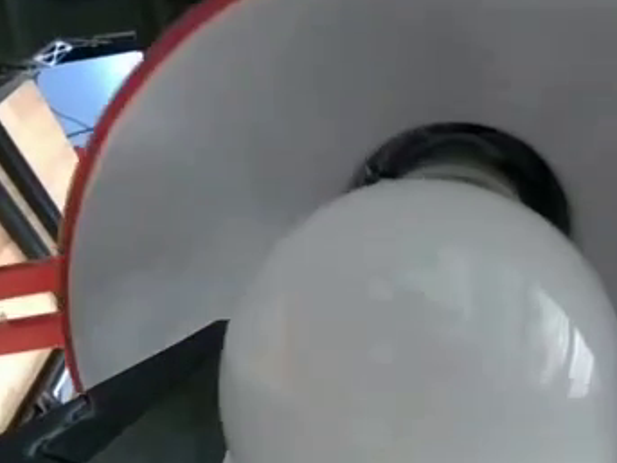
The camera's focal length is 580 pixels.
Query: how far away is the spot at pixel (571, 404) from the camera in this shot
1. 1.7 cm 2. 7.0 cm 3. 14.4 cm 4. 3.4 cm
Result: 2
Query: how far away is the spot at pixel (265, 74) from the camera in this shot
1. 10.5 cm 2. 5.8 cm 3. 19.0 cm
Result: 1
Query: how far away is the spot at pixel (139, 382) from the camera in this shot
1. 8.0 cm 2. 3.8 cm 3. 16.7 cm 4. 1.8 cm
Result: 1
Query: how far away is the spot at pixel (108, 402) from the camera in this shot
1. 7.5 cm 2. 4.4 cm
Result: 1
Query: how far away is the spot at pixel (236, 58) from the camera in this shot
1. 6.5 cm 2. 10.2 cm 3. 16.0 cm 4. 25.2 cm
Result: 2
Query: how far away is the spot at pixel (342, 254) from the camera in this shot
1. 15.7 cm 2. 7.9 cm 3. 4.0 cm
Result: 2
